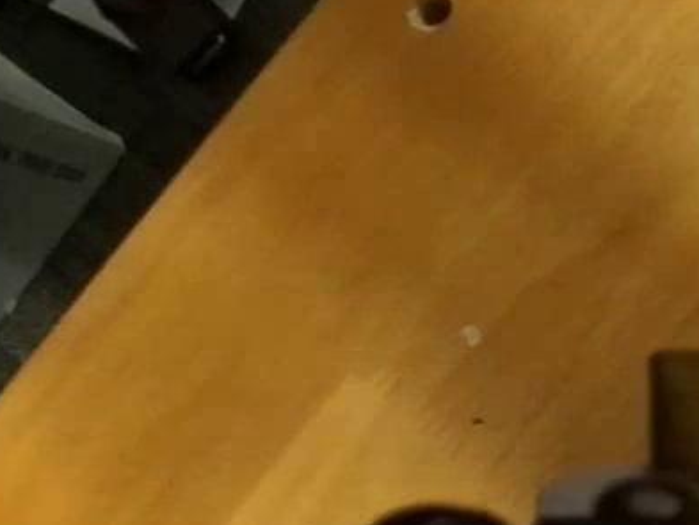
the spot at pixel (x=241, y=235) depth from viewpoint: 35 cm
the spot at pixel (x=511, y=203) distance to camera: 33 cm
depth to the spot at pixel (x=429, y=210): 34 cm
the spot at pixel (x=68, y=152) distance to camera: 118 cm
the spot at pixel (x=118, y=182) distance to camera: 127 cm
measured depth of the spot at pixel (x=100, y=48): 126 cm
